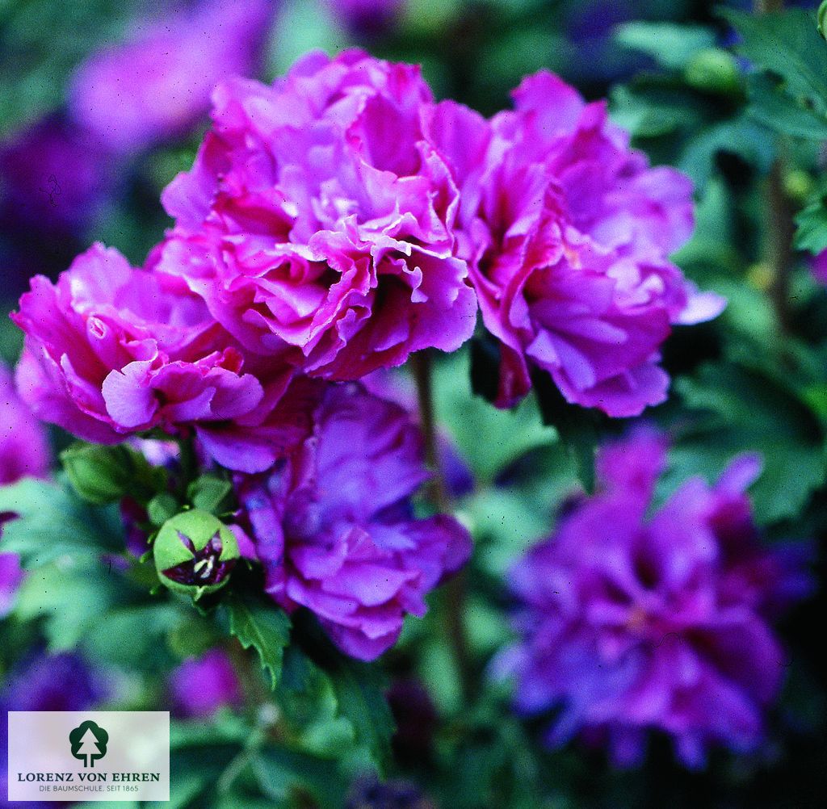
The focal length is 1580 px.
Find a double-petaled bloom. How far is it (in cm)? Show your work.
Position in the image: (569, 245)
Opposite edges: (514, 92), (639, 412)
Size in pixels = sqrt((639 - 514)^2 + (412 - 92)^2) = 344 px
Actual size: about 7.2 cm
Distance from the camera = focal length * actual size / size in pixels = 1580 * 7.2 / 344 = 33.1 cm
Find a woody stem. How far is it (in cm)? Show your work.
Position in the image: (443, 506)
Opposite edges: (418, 353), (466, 697)
Size in pixels = sqrt((466 - 418)^2 + (697 - 353)^2) = 347 px
Actual size: about 8.4 cm
Distance from the camera = focal length * actual size / size in pixels = 1580 * 8.4 / 347 = 38.2 cm
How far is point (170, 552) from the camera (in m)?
0.31
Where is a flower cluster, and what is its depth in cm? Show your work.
Position in the image: (350, 299)
Opposite edges: (87, 438), (667, 170)
Size in pixels = sqrt((667 - 87)^2 + (438 - 170)^2) = 639 px
Actual size: about 13.0 cm
Distance from the camera = focal length * actual size / size in pixels = 1580 * 13.0 / 639 = 32.1 cm
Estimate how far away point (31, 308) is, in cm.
31.6
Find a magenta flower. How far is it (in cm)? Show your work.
Position in the image: (652, 611)
Opposite edges: (619, 763), (664, 443)
Size in pixels = sqrt((664 - 619)^2 + (763 - 443)^2) = 323 px
Actual size: about 8.3 cm
Distance from the camera = focal length * actual size / size in pixels = 1580 * 8.3 / 323 = 40.6 cm
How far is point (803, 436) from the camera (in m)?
0.39
